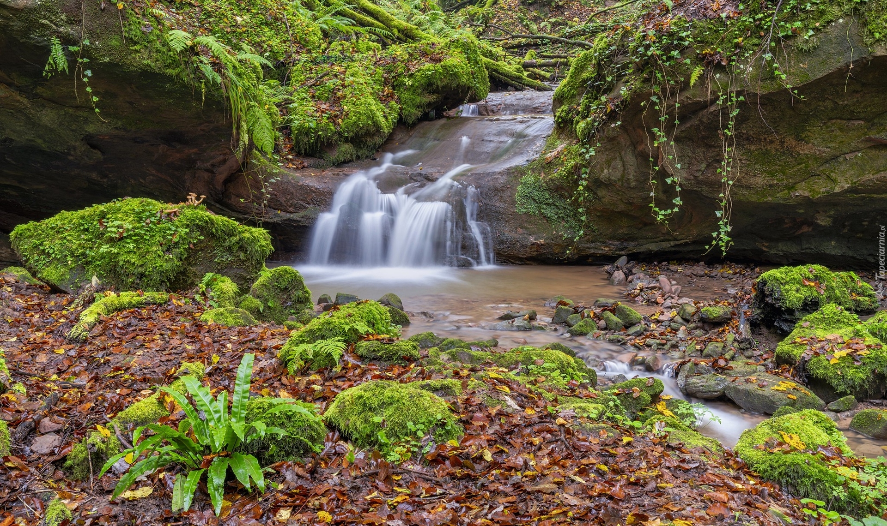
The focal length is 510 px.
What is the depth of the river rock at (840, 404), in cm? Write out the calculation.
Endpoints: (827, 408), (857, 401)
Real span ≈ 28.6 cm
Span in pixels = √((857 − 827)² + (408 − 401)²) = 31 px
Depth = focal length × real span / span in pixels = 510 × 28.6 / 31 = 470.5 cm
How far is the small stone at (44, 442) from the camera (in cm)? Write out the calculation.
Endpoints: (31, 449), (61, 438)
Real span ≈ 18.3 cm
Span in pixels = √((61 − 31)² + (449 − 438)²) = 32 px
Depth = focal length × real span / span in pixels = 510 × 18.3 / 32 = 291.7 cm
